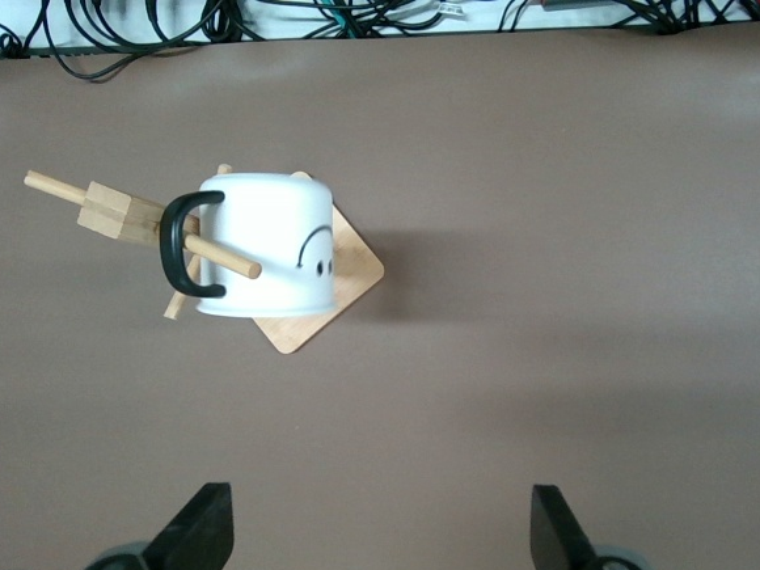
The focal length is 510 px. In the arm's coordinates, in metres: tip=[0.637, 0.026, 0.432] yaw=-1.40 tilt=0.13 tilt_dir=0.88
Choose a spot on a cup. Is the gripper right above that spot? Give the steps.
Cup: at (274, 250)
Going straight down, the gripper lands at: (437, 375)
Offset right in the picture ≈ -0.086 m
Offset up in the picture ≈ 0.106 m
Picture right, in the arm's axes = (cos(yaw), sin(yaw)) = (cos(-1.40), sin(-1.40)) = (0.170, -0.985)
Picture up, in the arm's axes = (-sin(yaw), cos(yaw)) = (0.985, 0.170)
Move = offset right × picture right + offset up × picture up = -0.086 × (0.170, -0.985) + 0.106 × (0.985, 0.170) = (0.090, 0.103) m
Goal = tip + move = (0.637, 0.026) + (0.090, 0.103) = (0.727, 0.129) m
Distance to move = √(0.090² + 0.103²) = 0.137 m
Lined up (within 0.02 m)? 0.137 ≥ 0.02, so no
